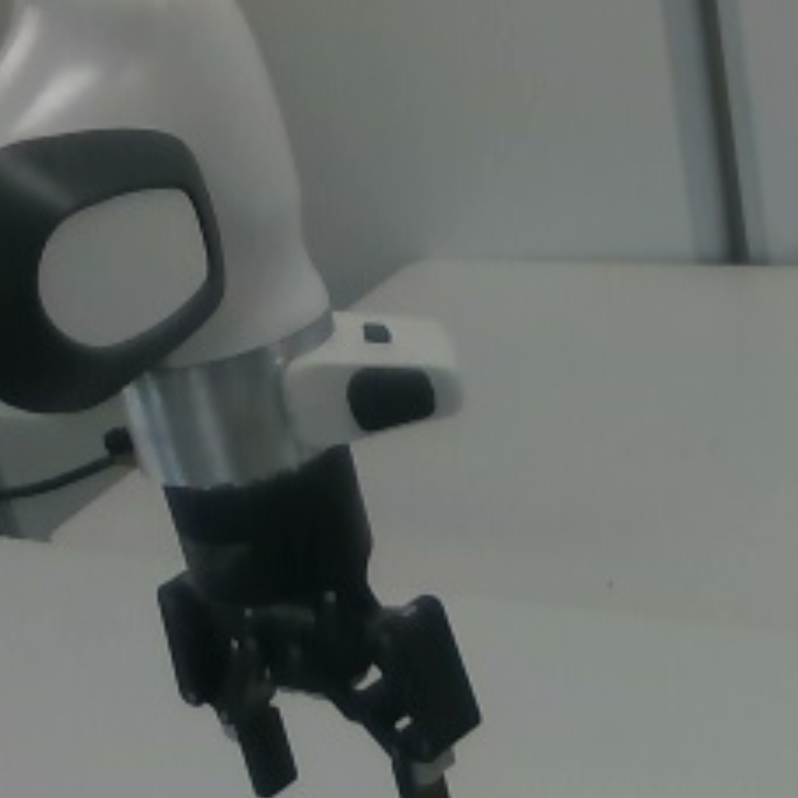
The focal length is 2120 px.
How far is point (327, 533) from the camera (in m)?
0.821
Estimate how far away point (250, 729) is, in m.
0.916
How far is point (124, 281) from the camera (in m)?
0.702
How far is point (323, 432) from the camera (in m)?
0.795
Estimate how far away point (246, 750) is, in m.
0.919
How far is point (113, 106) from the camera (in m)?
0.712
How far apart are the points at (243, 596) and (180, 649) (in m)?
0.095
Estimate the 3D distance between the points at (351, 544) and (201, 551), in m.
0.058
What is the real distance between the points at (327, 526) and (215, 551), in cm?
4.4
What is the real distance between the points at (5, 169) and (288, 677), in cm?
25.9
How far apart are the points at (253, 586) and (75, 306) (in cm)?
15.9
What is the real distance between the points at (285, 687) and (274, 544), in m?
0.086
